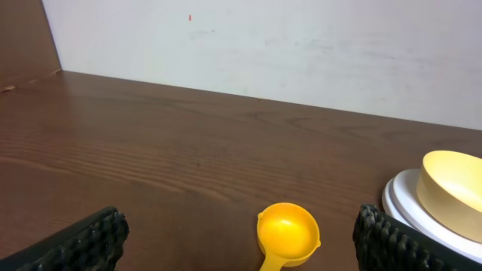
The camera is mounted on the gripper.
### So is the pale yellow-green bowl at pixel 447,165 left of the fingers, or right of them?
right

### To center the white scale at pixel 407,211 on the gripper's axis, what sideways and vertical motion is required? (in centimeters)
right 19.5 centimeters / down 13.5 centimeters

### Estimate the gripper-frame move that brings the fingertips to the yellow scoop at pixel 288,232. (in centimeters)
right 5.1 centimeters / down 14.7 centimeters / forward 12.9 centimeters

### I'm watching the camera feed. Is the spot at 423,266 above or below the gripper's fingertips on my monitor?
below

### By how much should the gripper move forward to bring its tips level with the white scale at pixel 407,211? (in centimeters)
14.8 centimeters

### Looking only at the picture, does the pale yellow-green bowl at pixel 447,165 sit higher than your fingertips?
yes

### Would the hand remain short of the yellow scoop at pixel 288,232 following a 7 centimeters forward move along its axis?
yes

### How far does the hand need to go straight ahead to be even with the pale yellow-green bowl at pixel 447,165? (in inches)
7.8 inches

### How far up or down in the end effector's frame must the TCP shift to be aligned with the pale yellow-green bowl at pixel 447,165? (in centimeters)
down 10.2 centimeters

